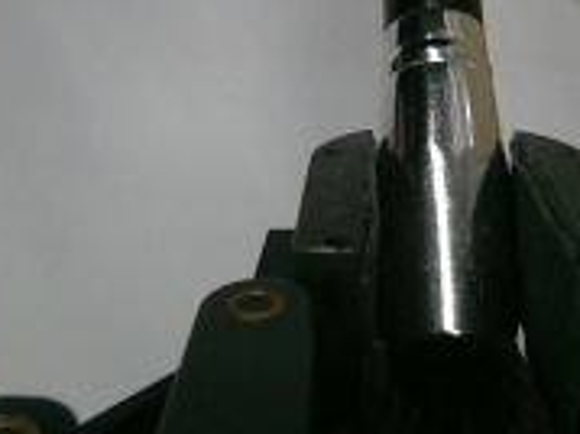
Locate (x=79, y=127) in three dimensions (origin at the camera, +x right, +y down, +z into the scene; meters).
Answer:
(-0.053, -0.023, 0.187)

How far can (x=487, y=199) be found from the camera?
8.3 cm

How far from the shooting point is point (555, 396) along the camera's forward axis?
2.90 inches

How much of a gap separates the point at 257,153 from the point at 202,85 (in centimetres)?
2.4

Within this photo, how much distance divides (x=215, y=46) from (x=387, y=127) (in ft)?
0.356

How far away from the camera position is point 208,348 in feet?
0.212

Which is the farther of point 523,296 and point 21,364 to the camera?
point 21,364

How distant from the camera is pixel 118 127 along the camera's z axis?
185 mm

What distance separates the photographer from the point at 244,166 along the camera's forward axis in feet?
0.585

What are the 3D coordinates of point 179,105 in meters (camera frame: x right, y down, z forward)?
(-0.028, -0.029, 0.185)

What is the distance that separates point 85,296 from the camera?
0.174 m

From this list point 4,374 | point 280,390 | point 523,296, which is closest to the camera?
point 280,390

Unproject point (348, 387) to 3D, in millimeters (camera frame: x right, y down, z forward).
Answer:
(6, 17, 73)

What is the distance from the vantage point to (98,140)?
0.185 m

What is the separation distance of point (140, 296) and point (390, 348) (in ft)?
0.338

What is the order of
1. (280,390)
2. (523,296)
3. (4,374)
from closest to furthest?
(280,390)
(523,296)
(4,374)

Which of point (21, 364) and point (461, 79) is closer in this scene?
point (461, 79)

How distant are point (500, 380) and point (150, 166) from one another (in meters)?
0.123

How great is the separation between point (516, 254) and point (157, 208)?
112mm

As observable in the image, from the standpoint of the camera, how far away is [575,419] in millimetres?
71

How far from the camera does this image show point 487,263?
81 mm

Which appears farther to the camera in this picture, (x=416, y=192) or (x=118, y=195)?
(x=118, y=195)
